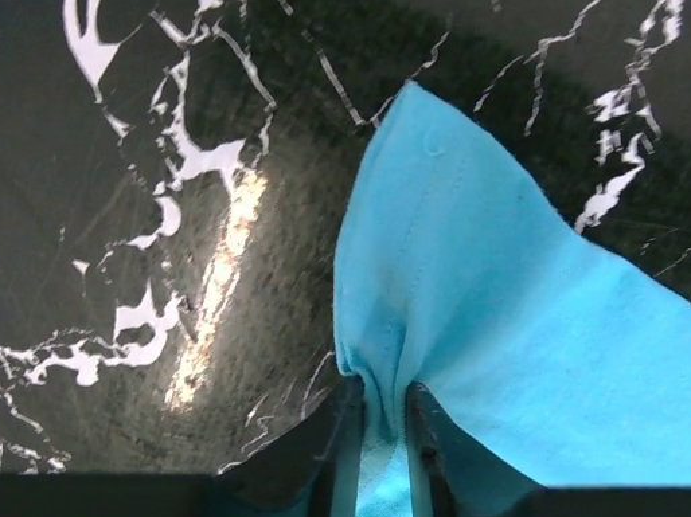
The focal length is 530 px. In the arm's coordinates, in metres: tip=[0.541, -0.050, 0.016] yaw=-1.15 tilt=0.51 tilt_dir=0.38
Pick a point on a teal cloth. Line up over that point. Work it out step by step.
Teal cloth: at (577, 367)
Where the gripper would land: (382, 393)
Gap right in the image ≈ 0.054 m
Gap up in the image ≈ 0.009 m
Image right, in the arm's axes = (cos(yaw), sin(yaw)) = (cos(-1.15), sin(-1.15)) = (0.408, -0.913)
Image up, in the arm's axes = (-sin(yaw), cos(yaw)) = (0.913, 0.408)
Move = gap right · image right + gap up · image up = 0.054 · (0.408, -0.913) + 0.009 · (0.913, 0.408) = (0.030, -0.046) m
Target = tip + move = (0.541, -0.050) + (0.030, -0.046) = (0.571, -0.096) m
Length of the move = √(0.030² + (-0.046)²) = 0.055 m
Already lined up (within 0.02 m)? 0.055 ≥ 0.02, so no
